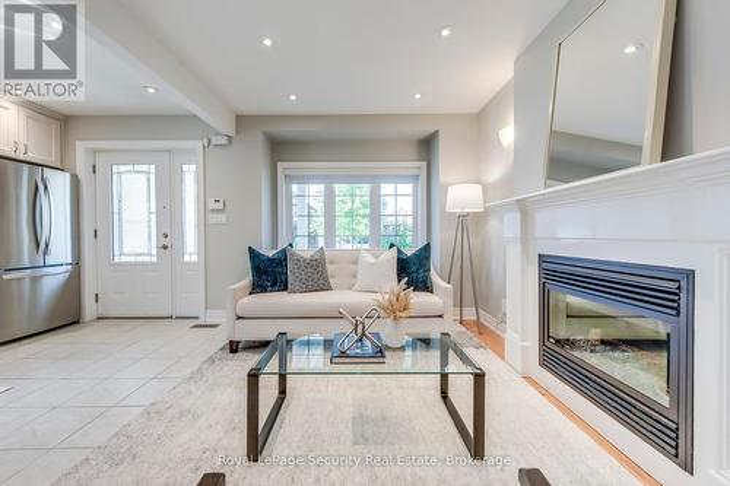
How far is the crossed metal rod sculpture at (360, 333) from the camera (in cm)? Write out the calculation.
Edge pixels: (342, 309), (342, 354)
True size ~ 25.8 cm
Size in pixels = 354 - 309 = 45 px
Focal length ~ 370 px
Depth = focal length * true size / size in pixels = 370 * 25.8 / 45 = 212.1 cm
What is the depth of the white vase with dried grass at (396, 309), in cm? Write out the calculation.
Edge pixels: (401, 280), (400, 347)
True size ~ 37.7 cm
Size in pixels = sqrt((401 - 400)**2 + (347 - 280)**2) = 67 px
Depth = focal length * true size / size in pixels = 370 * 37.7 / 67 = 208.2 cm
